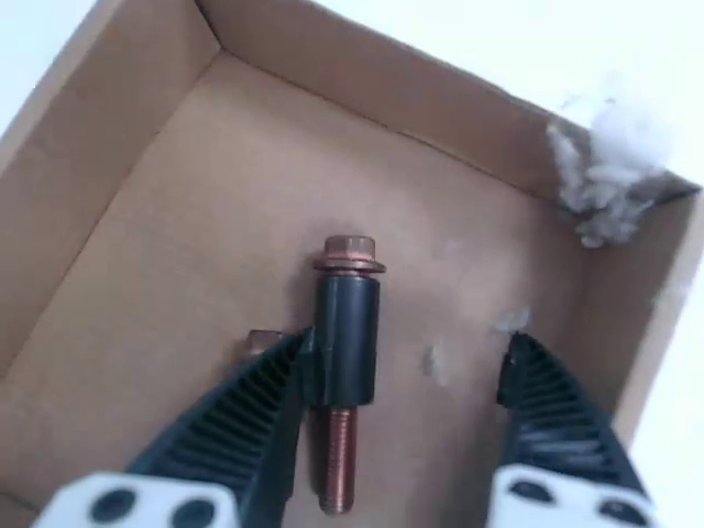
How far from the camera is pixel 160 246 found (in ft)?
0.468

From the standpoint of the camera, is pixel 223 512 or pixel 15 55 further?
pixel 15 55

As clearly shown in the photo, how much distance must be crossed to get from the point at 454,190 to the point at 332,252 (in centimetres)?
4.3

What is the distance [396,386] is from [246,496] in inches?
2.57

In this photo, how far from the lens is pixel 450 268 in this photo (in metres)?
0.142

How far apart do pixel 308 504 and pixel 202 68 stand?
0.130 metres

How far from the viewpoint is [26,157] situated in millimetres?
117

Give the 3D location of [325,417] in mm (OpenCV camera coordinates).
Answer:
(-11, 42, 137)

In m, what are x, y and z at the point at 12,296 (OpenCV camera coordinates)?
(-0.094, 0.009, 0.133)

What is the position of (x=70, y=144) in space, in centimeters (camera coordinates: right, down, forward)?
(-7.5, -3.1, 12.7)

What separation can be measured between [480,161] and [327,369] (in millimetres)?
73

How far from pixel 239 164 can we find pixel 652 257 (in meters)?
0.112

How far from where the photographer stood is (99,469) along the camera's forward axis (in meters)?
0.134

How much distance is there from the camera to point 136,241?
14.3cm

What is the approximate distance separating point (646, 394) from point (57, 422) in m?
0.147

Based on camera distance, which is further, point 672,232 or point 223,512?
point 672,232

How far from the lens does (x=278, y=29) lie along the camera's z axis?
0.131m

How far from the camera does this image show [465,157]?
5.70 inches

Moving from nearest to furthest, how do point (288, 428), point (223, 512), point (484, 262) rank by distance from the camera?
point (223, 512) < point (288, 428) < point (484, 262)

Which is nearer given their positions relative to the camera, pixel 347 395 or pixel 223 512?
pixel 223 512

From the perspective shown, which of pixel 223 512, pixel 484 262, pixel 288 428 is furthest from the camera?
pixel 484 262

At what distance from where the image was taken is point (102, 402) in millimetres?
136

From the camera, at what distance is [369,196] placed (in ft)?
0.478
